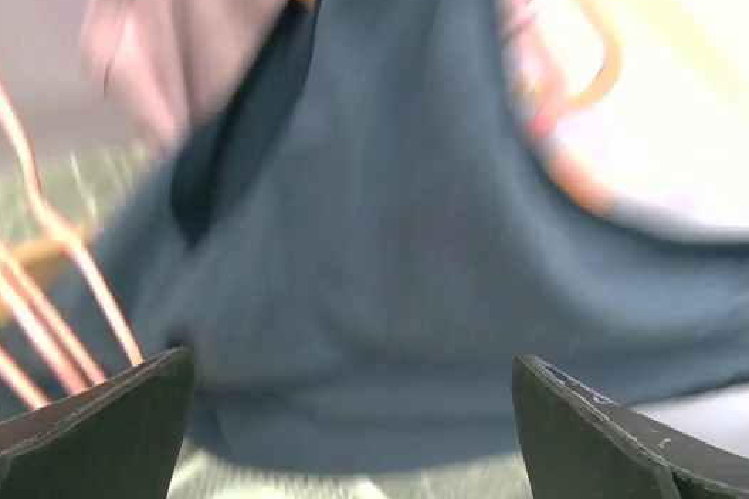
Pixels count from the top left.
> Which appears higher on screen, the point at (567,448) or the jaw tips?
The jaw tips.
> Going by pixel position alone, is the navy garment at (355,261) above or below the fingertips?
Above.
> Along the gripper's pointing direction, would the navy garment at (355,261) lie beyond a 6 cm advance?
Yep.
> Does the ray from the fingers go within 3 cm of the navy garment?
Nope.
